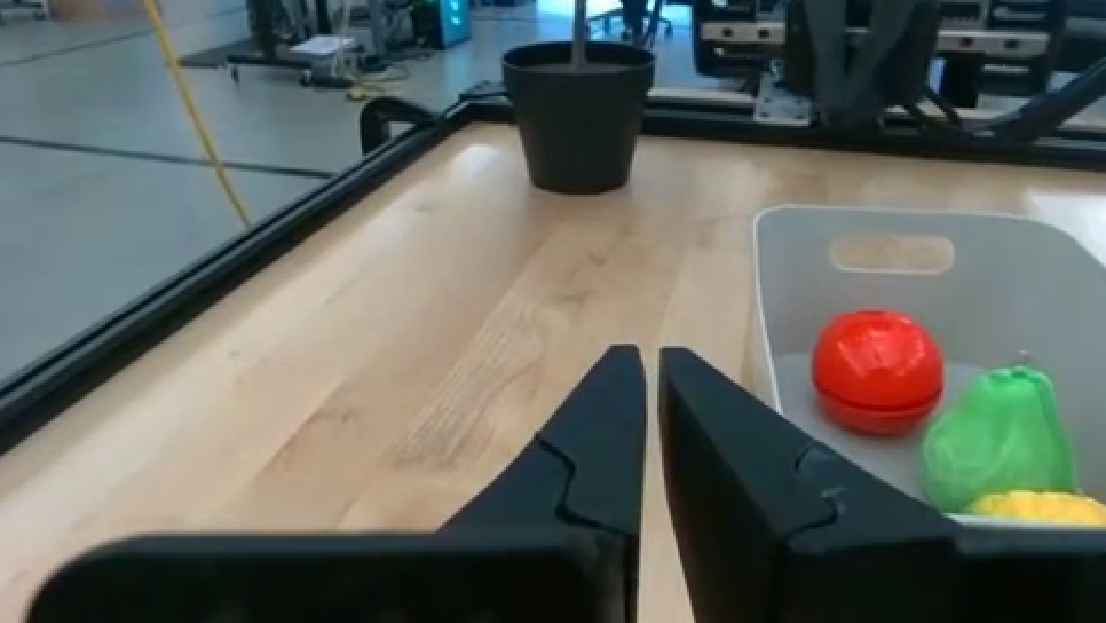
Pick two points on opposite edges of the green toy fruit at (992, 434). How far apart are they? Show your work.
Physical span ~ 3.8 cm
Edges: (982, 377), (1002, 490)
Span in pixels = sqrt((1002 - 982)**2 + (490 - 377)**2) = 115 px
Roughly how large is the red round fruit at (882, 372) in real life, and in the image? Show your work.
Physical span ~ 5.1 cm
Edges: (814, 372), (942, 372)
Span in pixels = 942 - 814 = 128 px
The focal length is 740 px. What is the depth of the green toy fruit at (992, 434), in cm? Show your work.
Depth = focal length * physical span / span in pixels = 740 * 3.8 / 115 = 24.5 cm
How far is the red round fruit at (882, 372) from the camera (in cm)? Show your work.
Depth = focal length * physical span / span in pixels = 740 * 5.1 / 128 = 29.5 cm
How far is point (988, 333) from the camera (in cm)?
35.3
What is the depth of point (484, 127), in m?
0.728
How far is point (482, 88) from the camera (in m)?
0.767
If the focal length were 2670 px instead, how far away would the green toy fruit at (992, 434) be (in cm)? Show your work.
Depth = focal length * physical span / span in pixels = 2670 * 3.8 / 115 = 88.2 cm
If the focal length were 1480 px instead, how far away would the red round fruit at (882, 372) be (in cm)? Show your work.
Depth = focal length * physical span / span in pixels = 1480 * 5.1 / 128 = 59.0 cm
